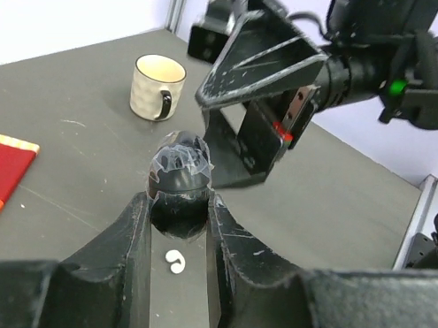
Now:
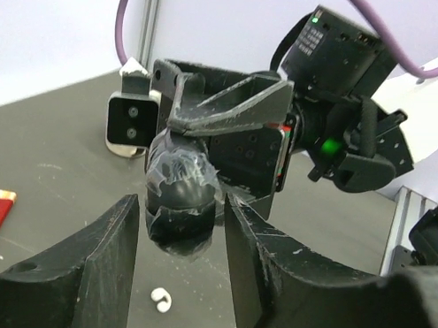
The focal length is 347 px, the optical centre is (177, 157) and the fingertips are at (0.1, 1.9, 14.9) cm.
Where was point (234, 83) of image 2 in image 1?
[279, 43]
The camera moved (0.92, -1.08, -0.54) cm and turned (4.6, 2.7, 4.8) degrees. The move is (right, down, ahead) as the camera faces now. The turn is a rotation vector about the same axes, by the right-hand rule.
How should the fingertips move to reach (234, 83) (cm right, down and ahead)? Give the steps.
Same point in image 1: (279, 43)
Lens distortion: small
Corrected for the turn = (279, 43) rotated by (-4.6, -2.7, -4.8) degrees = (251, 67)
Disparity in x = 251 − 234 = 17 px
Pixels from centre = 251 − 177 = 74 px
Depth = (focal length × move right − pixels from centre × move ahead) ÷ disparity = (347 × 0.92 − 74 × (-0.54)) ÷ 17 = (319.24 − (-39.96)) ÷ 17 = 359.2 ÷ 17 = 21.1 cm
Right of the camera = (x − centre x) × depth ÷ focal length = (234 − 177) × 21.1 ÷ 347 = 3.5 cm
Down from the camera = (y − centre y) × depth ÷ focal length = (83 − 157) × 21.1 ÷ 347 = -4.5 cm
Offset = (right, down, depth) − fingertips = (3.5, -4.5, 21.1) − (0.1, 1.9, 14.9) = (3.4, -6.4, 6.2) cm
If I closed now, would that point be between the fingertips? no
